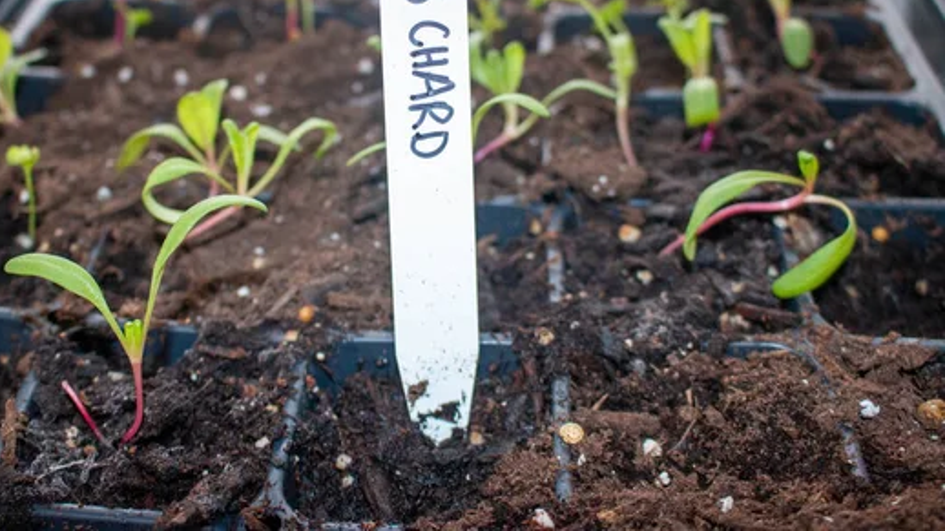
Has the white plant label at pixel [431, 143] got more than 20 cm of space between it and the camera? Yes or no? yes
Need depth of the spot at [820, 139] from the camera. 36.1 cm
depth from camera for the green seedling leaf at pixel [725, 197] 31.3 cm
Depth check: which is nearer the camera, the spot at [214, 241] or the spot at [455, 243]? the spot at [455, 243]
What's the camera's distance to the spot at [579, 26]? 41.4 cm
The white plant label at pixel [431, 143] to the spot at [214, 241], how far? 8.5 cm
How far does the green seedling leaf at pixel [725, 197] sit from the spot at [820, 139]? 5.9 cm
